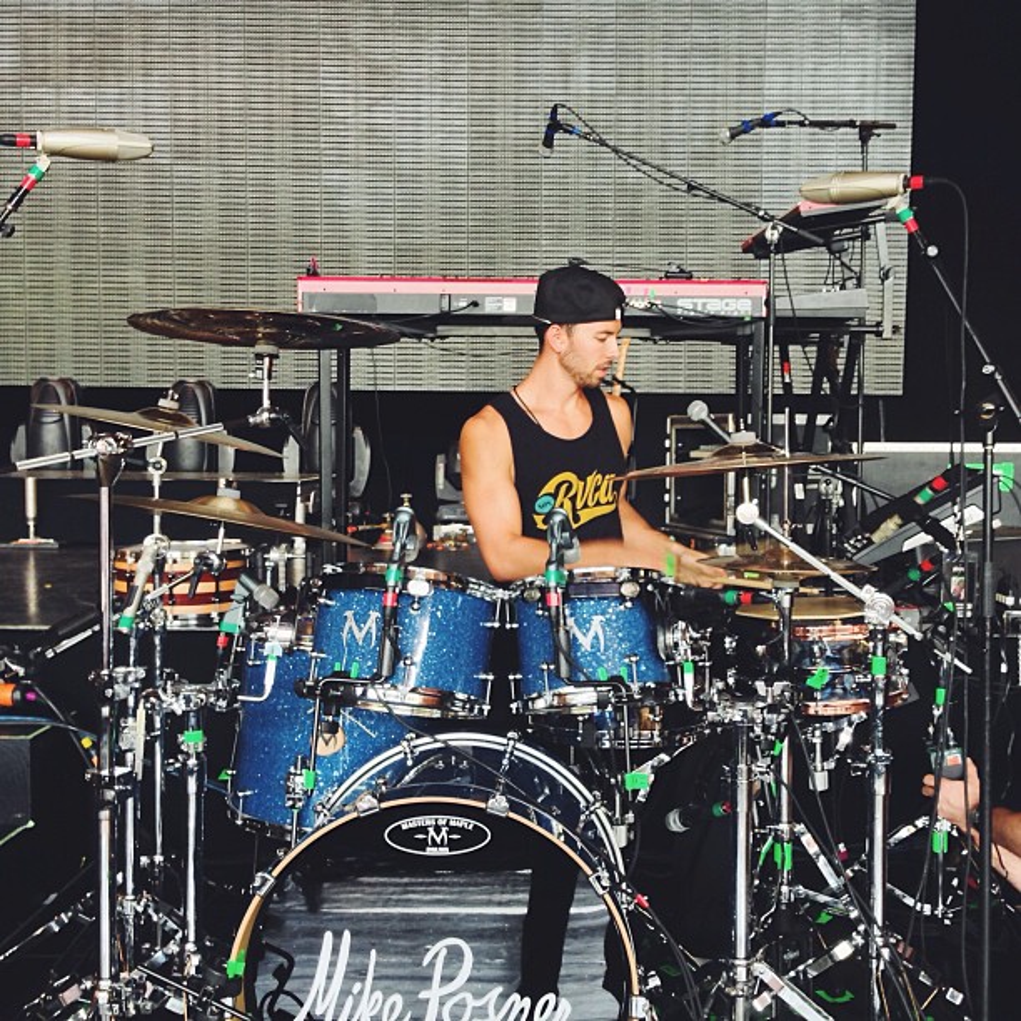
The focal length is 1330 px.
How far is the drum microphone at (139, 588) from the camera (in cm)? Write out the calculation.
Opposite edges: (160, 534), (118, 630)
Physical size parallel to the image plane ≈ 19.8 cm
Size in the image = √((160 - 118)² + (630 - 534)²) = 105 px
Depth = focal length · physical size / size in the image = 1330 · 19.8 / 105 = 250.8 cm
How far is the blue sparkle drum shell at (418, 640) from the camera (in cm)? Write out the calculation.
Opposite edges: (313, 640), (494, 640)
Physical size parallel to the image plane ≈ 34.9 cm
Size in the image = 494 - 313 = 181 px
Depth = focal length · physical size / size in the image = 1330 · 34.9 / 181 = 256.4 cm
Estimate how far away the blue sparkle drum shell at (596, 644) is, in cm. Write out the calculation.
Opposite edges: (517, 641), (665, 641)
Physical size parallel to the image plane ≈ 28.9 cm
Size in the image = 665 - 517 = 148 px
Depth = focal length · physical size / size in the image = 1330 · 28.9 / 148 = 259.7 cm
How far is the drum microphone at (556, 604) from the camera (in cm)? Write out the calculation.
Opposite edges: (564, 511), (556, 676)
Physical size parallel to the image plane ≈ 30.2 cm
Size in the image = √((564 - 556)² + (676 - 511)²) = 165 px
Depth = focal length · physical size / size in the image = 1330 · 30.2 / 165 = 243.4 cm
